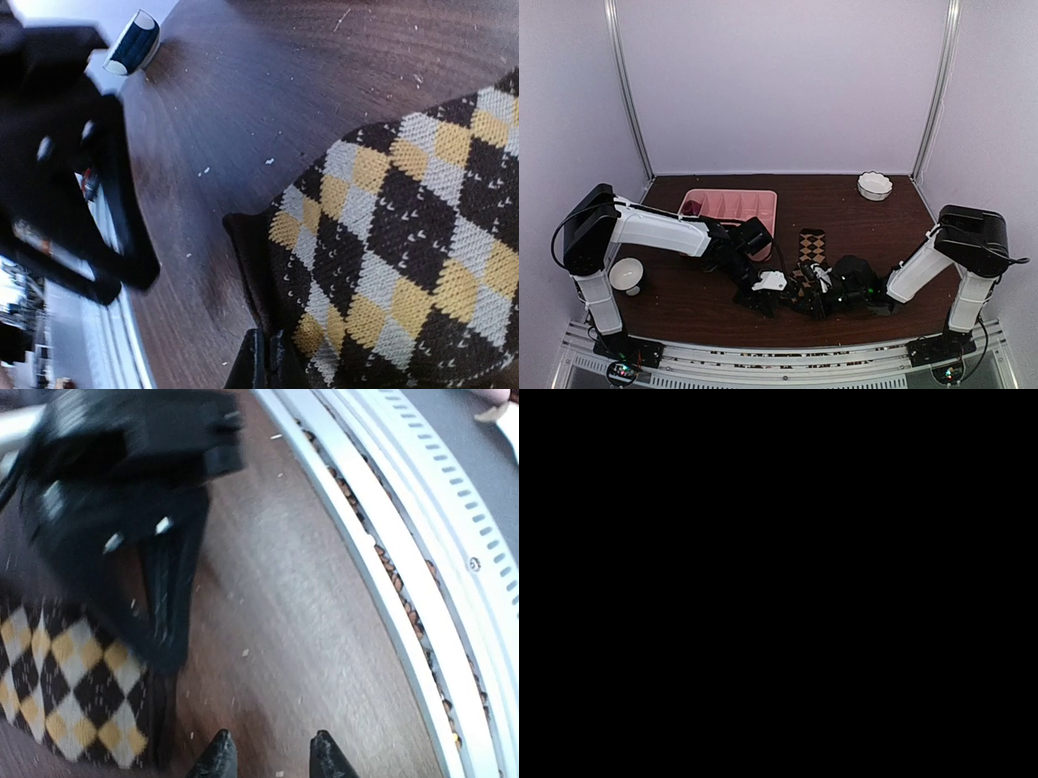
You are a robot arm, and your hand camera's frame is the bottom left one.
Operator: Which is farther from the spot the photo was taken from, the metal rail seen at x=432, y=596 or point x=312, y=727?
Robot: metal rail seen at x=432, y=596
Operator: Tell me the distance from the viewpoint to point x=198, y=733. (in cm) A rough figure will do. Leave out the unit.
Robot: 12
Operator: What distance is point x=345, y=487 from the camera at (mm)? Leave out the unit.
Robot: 168
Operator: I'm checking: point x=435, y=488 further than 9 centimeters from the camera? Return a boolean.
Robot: True
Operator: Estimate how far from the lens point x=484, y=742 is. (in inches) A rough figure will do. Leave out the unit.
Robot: 5
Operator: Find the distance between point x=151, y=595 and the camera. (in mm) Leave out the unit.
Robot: 122
